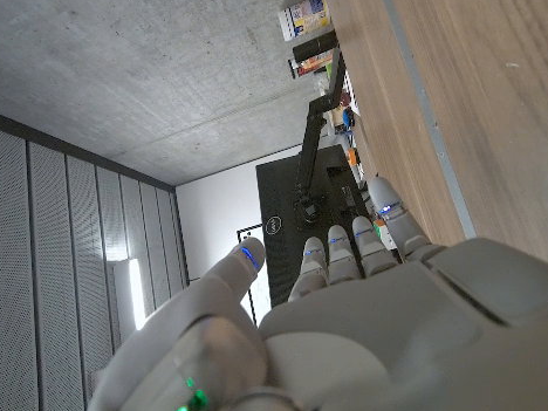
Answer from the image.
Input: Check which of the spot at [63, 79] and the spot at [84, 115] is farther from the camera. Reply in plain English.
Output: The spot at [84, 115] lies farther out.
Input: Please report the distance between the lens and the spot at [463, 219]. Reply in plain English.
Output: 0.22 metres, roughly.
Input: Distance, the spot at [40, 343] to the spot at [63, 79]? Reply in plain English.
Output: Around 1.12 metres, point to point.
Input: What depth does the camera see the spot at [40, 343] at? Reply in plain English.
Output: The camera is 1.22 metres from the spot at [40, 343].
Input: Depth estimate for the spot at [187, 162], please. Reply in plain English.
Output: Roughly 2.20 metres.
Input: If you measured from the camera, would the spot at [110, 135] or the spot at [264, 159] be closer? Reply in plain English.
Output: The spot at [110, 135] is closer.
